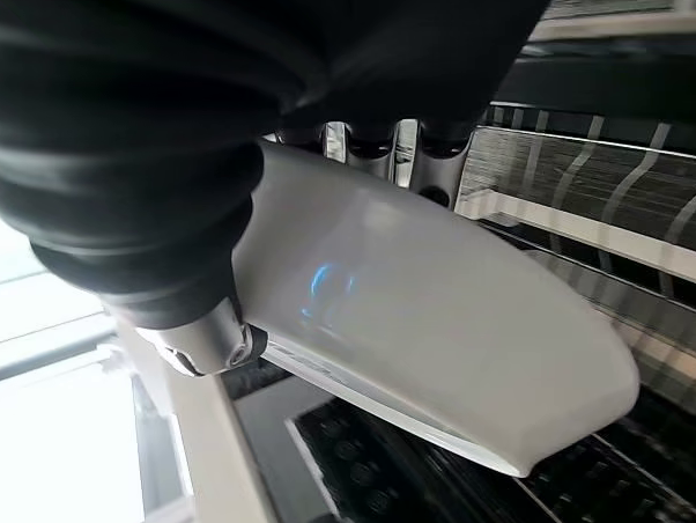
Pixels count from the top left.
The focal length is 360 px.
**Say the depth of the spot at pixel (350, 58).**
62 mm

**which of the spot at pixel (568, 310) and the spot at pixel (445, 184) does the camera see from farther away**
the spot at pixel (445, 184)

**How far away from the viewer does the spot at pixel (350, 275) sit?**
88 mm

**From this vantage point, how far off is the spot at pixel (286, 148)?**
95 mm

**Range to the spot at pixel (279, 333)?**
91 mm

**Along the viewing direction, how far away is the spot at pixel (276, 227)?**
90 mm

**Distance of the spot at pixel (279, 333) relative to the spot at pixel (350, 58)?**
62 mm

